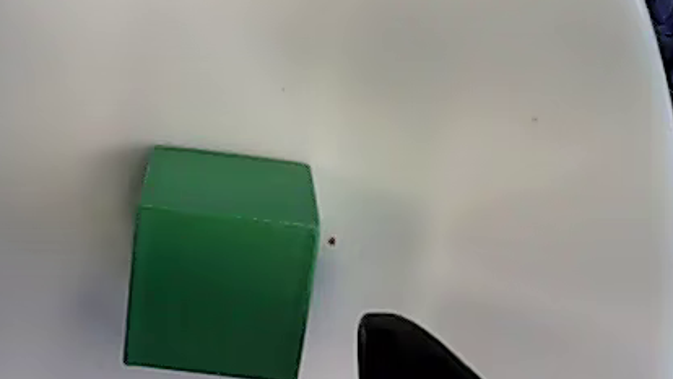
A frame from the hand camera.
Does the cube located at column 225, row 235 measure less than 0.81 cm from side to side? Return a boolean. false
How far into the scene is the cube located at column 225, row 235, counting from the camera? Approximately 9.6 cm.
